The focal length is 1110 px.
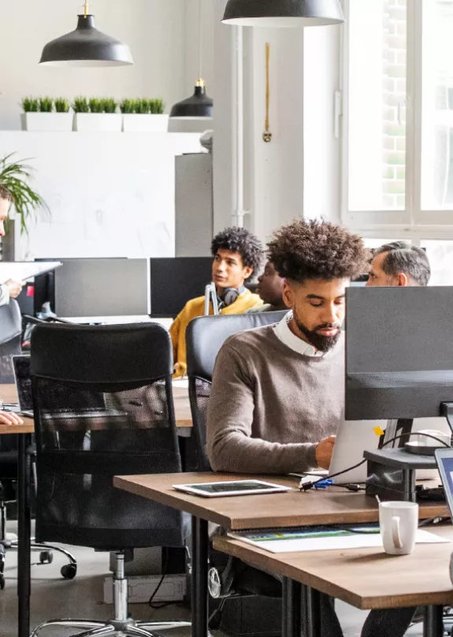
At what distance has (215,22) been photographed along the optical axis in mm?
6477

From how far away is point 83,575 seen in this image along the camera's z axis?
436 cm

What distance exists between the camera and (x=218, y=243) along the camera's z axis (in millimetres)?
5176

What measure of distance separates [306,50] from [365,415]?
3638mm

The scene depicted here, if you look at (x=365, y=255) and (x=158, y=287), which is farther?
(x=158, y=287)

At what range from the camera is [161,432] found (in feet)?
10.5

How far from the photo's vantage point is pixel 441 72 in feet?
15.8

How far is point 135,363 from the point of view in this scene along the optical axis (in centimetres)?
316

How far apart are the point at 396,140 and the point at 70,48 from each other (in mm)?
2005

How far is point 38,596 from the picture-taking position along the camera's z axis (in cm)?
411

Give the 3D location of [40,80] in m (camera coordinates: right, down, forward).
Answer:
(-1.89, -2.42, 11.36)

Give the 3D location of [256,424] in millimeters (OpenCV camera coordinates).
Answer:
(72, 255, 2684)

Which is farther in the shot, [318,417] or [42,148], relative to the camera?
[42,148]

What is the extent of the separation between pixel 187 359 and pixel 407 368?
1154mm

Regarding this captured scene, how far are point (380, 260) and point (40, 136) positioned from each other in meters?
6.67

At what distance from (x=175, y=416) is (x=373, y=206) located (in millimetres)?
2459

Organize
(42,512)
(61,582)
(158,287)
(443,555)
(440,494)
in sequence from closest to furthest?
(443,555)
(440,494)
(42,512)
(61,582)
(158,287)

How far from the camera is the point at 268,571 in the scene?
253cm

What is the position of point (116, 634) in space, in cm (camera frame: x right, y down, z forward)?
(-34, 97, 342)

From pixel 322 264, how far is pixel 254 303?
230 cm

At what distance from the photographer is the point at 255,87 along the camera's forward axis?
5.91 metres

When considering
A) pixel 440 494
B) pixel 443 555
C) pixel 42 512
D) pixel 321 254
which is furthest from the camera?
pixel 42 512

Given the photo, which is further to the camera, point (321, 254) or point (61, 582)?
point (61, 582)
